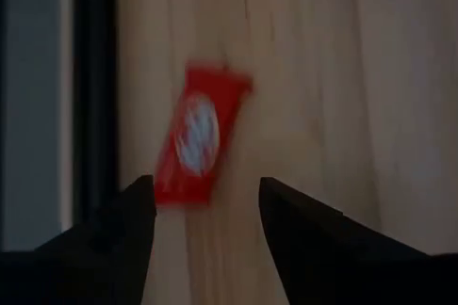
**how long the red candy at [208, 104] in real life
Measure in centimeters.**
It's 6.8 cm long.

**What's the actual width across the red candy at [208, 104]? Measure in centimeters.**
Looks like 2.9 cm.

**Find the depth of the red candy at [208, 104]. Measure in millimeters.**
Maybe 146 mm.

